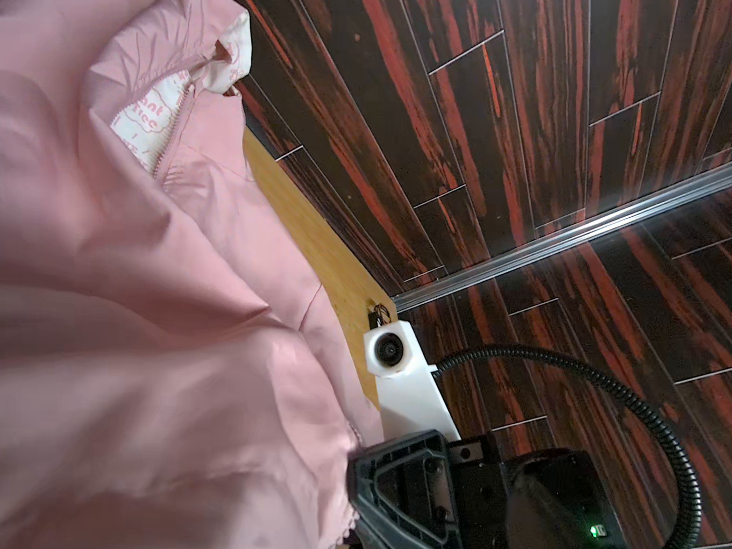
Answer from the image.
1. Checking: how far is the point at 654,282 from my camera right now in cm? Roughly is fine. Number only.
75
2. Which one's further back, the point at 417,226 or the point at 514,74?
point at 417,226
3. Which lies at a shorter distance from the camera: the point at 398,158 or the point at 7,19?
point at 7,19
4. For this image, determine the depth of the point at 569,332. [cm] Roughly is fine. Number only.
77
